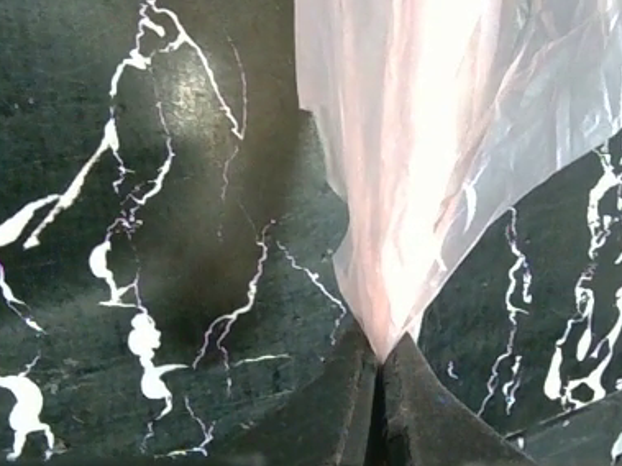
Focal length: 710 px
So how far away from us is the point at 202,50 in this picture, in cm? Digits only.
17.7

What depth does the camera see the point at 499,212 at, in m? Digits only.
0.237

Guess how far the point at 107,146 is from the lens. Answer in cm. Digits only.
17.7

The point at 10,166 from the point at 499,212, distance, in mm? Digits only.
148

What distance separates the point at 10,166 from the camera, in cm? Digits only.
16.9

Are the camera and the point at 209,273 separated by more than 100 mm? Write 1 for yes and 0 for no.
1

